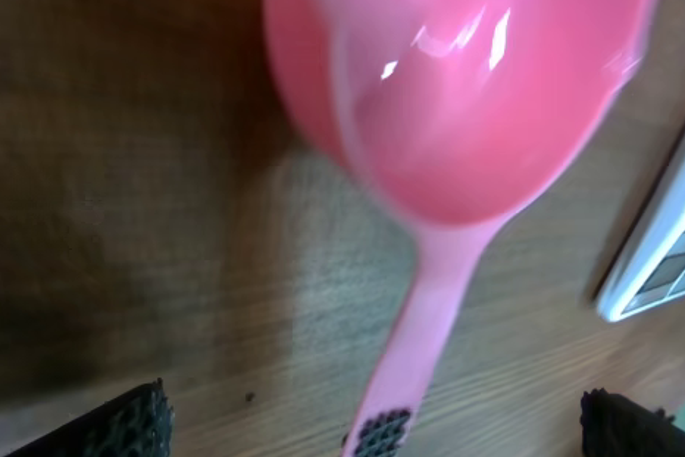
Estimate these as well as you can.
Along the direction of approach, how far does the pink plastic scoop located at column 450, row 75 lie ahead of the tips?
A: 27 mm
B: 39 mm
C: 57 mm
B
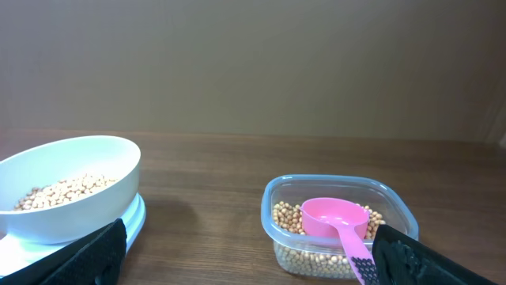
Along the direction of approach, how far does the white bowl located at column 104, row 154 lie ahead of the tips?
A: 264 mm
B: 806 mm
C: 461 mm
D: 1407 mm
A
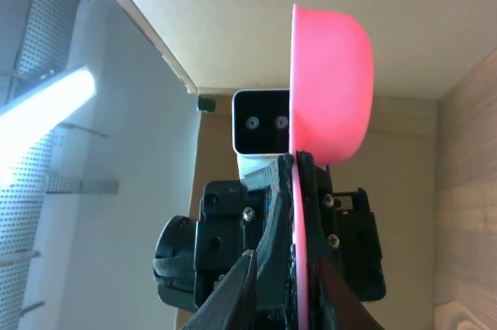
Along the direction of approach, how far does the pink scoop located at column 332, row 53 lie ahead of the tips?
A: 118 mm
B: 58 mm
B
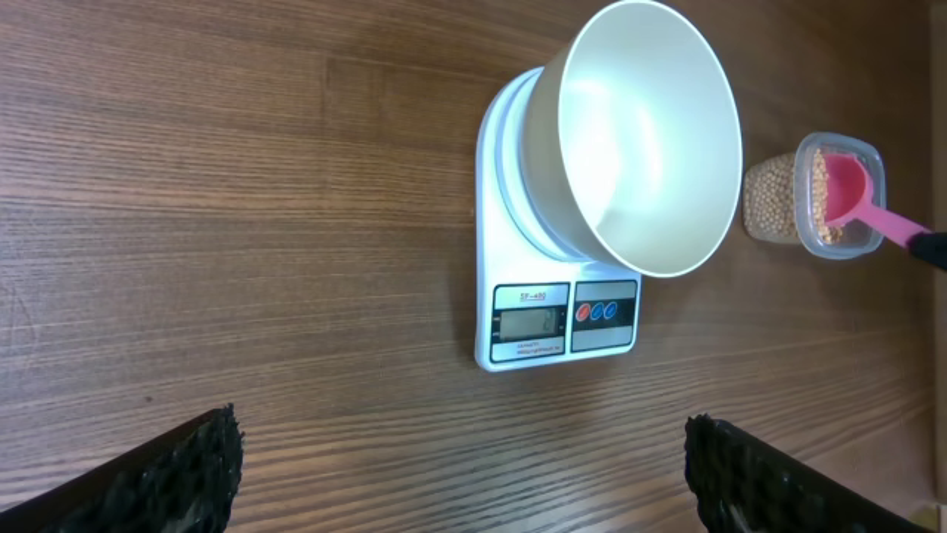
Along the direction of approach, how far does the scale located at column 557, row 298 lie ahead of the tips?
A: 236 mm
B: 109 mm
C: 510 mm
A
